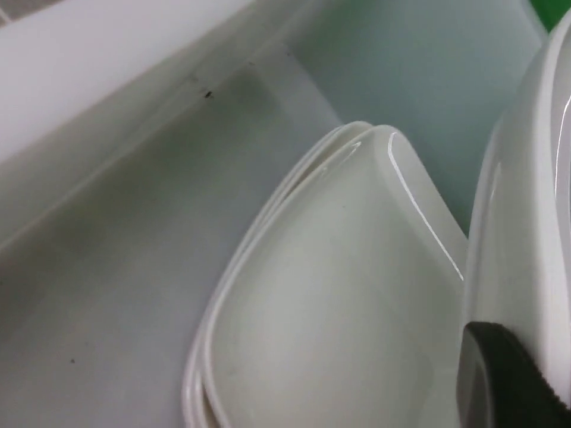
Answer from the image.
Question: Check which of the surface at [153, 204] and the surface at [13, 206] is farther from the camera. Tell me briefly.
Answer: the surface at [153, 204]

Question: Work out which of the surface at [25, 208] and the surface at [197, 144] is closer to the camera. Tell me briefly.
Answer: Closer: the surface at [25, 208]

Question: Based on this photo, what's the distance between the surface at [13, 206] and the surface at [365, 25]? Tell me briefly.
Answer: approx 233mm

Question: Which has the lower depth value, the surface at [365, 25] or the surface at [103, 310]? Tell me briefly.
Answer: The surface at [103, 310] is nearer the lens.

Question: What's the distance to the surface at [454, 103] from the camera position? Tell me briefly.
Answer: Depth: 348mm.

